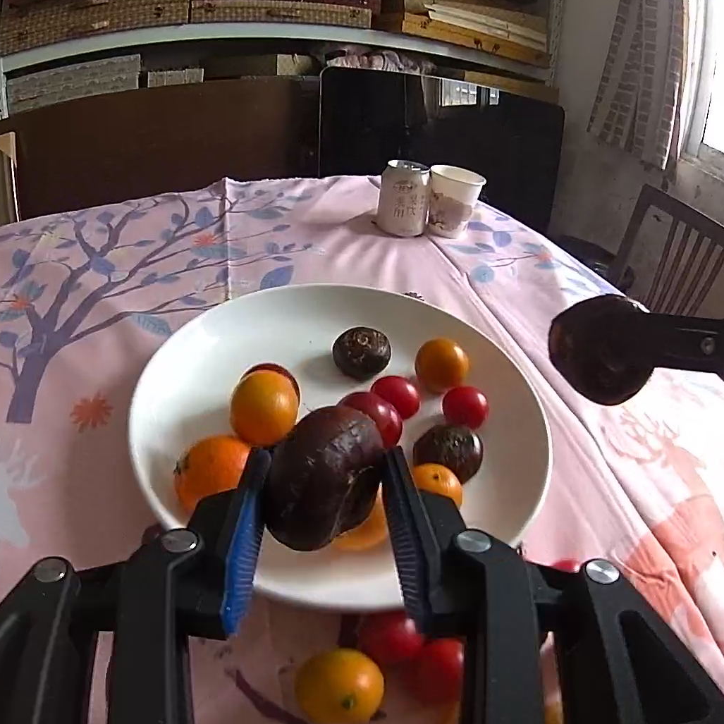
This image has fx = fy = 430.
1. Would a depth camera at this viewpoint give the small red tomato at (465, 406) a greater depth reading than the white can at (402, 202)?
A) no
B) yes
A) no
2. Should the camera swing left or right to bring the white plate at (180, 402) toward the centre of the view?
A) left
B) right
A) left
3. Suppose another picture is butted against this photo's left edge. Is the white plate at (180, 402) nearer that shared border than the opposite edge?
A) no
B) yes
B) yes
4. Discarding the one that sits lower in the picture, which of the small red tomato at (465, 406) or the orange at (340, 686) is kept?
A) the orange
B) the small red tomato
B) the small red tomato
